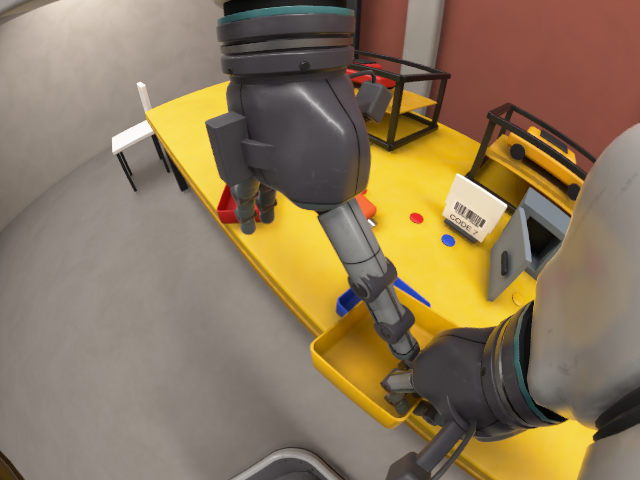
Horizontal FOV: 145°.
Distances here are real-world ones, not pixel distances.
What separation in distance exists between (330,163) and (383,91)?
3.56 inches

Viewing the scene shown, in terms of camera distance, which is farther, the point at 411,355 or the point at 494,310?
the point at 494,310

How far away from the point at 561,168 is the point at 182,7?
4.498 m

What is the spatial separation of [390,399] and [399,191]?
0.592 metres

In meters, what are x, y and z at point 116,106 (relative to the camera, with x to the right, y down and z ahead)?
(-2.982, -1.956, 2.472)

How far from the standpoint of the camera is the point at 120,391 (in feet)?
2.800

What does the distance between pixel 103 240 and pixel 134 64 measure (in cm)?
276.9

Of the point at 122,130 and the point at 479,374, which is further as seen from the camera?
the point at 122,130

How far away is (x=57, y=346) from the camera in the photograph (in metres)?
0.914

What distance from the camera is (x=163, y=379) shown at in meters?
0.944

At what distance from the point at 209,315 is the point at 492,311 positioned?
123.8cm

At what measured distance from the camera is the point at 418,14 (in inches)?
47.22

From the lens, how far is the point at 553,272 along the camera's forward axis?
0.208 ft

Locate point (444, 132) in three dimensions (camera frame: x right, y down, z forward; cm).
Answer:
(57.2, -49.4, 99.1)

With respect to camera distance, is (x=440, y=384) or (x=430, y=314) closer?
(x=440, y=384)

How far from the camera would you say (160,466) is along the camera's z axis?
2.123ft

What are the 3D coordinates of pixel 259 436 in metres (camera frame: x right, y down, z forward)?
(-0.257, 0.834, 0.822)

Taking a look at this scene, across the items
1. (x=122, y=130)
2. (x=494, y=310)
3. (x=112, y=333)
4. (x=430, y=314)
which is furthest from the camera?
(x=122, y=130)

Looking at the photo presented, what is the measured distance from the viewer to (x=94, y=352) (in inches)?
37.78

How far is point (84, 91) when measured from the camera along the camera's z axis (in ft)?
6.399

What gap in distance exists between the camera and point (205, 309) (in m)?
1.217

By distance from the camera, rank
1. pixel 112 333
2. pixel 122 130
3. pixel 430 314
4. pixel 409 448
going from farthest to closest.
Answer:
1. pixel 122 130
2. pixel 112 333
3. pixel 409 448
4. pixel 430 314

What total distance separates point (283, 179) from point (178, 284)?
148.4 cm
